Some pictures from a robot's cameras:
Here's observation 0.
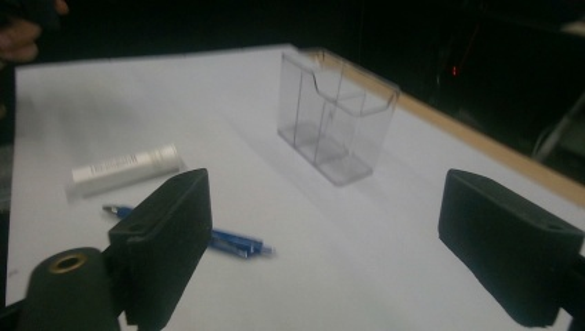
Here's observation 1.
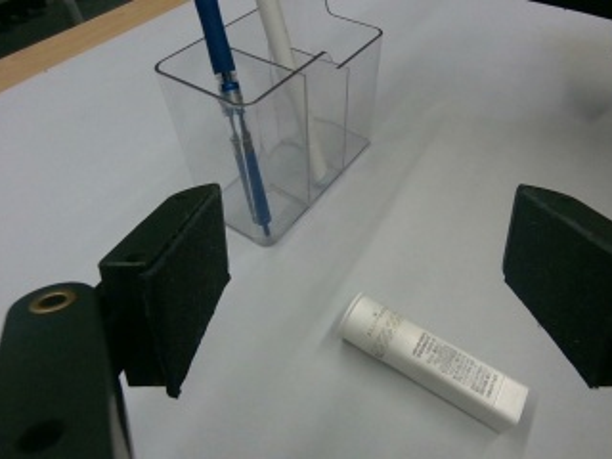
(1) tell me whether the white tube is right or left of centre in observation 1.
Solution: right
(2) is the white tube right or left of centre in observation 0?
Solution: left
